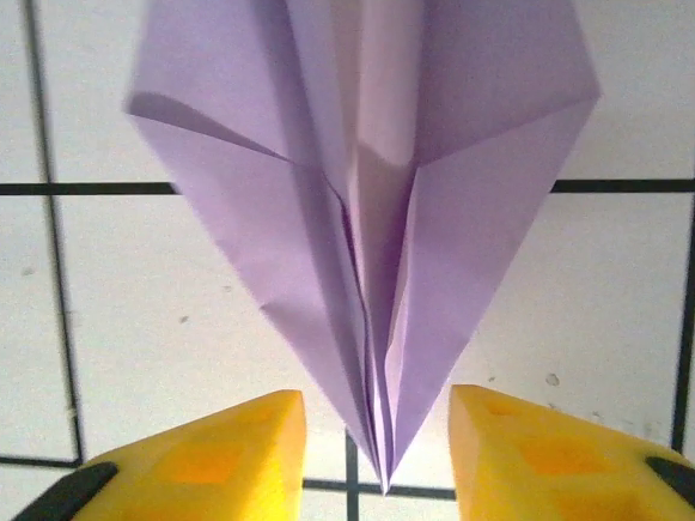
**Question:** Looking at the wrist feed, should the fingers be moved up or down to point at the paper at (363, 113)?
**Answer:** Shift up.

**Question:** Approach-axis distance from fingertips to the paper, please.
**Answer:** Approximately 6.5 centimetres.

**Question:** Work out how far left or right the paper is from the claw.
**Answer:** I'd say 0.3 centimetres to the left.

